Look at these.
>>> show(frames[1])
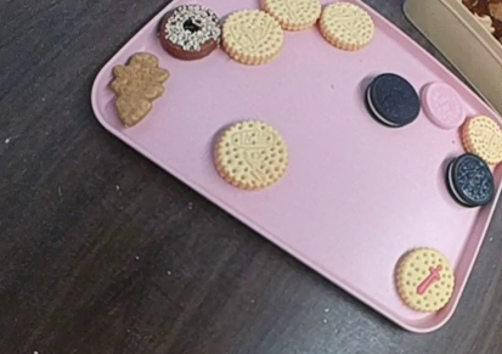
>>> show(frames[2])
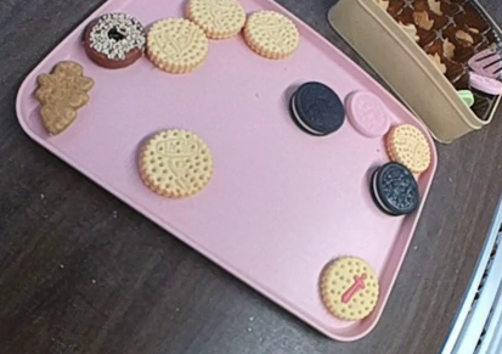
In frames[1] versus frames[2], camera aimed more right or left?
left
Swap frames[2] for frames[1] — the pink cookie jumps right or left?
right
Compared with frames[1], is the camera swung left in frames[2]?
no
